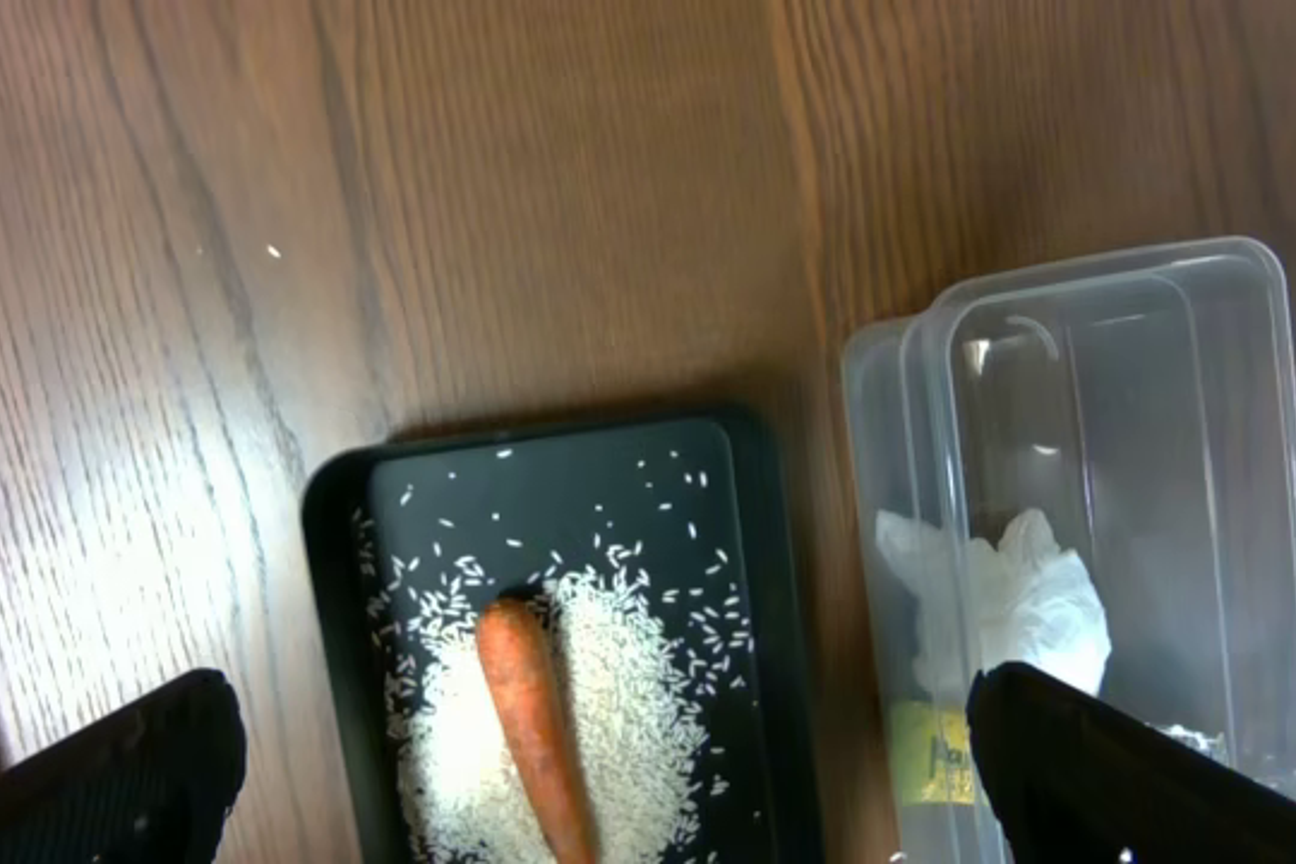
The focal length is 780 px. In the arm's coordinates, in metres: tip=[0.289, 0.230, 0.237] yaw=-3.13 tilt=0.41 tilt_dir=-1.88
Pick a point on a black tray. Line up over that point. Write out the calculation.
Black tray: pixel (512, 483)
Where the gripper would land: (519, 472)
Offset right in the picture ≈ -0.002 m
Offset up in the picture ≈ -0.004 m
Picture right, in the arm's axes = (cos(yaw), sin(yaw)) = (cos(-3.13), sin(-3.13)) = (-1.000, -0.012)
Picture up, in the arm's axes = (-sin(yaw), cos(yaw)) = (0.012, -1.000)
Move = offset right × picture right + offset up × picture up = -0.002 × (-1.000, -0.012) + (-0.004) × (0.012, -1.000) = (0.002, 0.004) m
Goal = tip + move = (0.289, 0.230) + (0.002, 0.004) = (0.291, 0.234) m
Length of the move = √(0.002² + 0.004²) = 0.004 m
Lined up to begin with (within 0.02 m)? 0.004 < 0.02, so yes
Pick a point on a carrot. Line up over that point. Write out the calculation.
Carrot: pixel (512, 644)
Where the gripper would land: (519, 472)
Offset right in the picture ≈ -0.003 m
Offset up in the picture ≈ -0.068 m
Picture right, in the arm's axes = (cos(yaw), sin(yaw)) = (cos(-3.13), sin(-3.13)) = (-1.000, -0.012)
Picture up, in the arm's axes = (-sin(yaw), cos(yaw)) = (0.012, -1.000)
Move = offset right × picture right + offset up × picture up = -0.003 × (-1.000, -0.012) + (-0.068) × (0.012, -1.000) = (0.002, 0.068) m
Goal = tip + move = (0.289, 0.230) + (0.002, 0.068) = (0.291, 0.298) m
Length of the move = √(0.002² + 0.068²) = 0.068 m
Lined up to begin with (within 0.02 m)? 0.068 ≥ 0.02, so no
